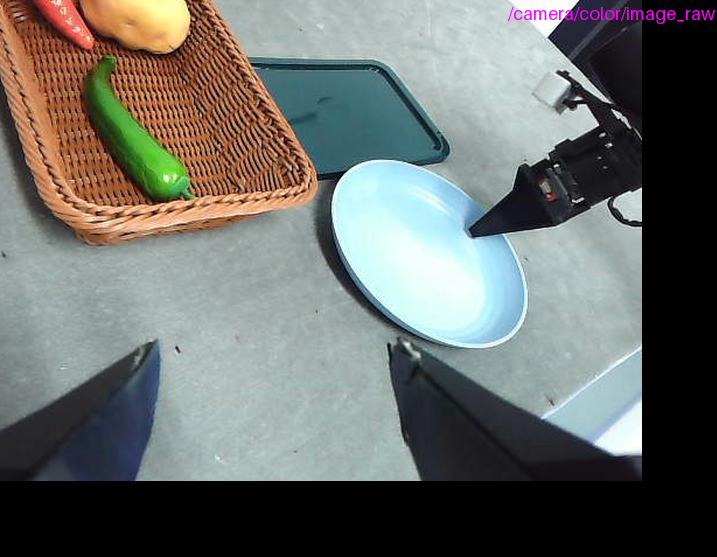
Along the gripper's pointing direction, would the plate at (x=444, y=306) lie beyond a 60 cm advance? nope
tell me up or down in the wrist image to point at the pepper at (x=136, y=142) up
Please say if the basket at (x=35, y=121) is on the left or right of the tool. left
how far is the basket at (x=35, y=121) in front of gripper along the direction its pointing 21.4 cm
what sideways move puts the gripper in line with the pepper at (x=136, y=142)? 9.9 cm left
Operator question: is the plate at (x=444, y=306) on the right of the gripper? yep
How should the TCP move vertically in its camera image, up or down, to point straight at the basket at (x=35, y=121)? up
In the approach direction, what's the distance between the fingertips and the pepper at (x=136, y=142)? 26.1 cm
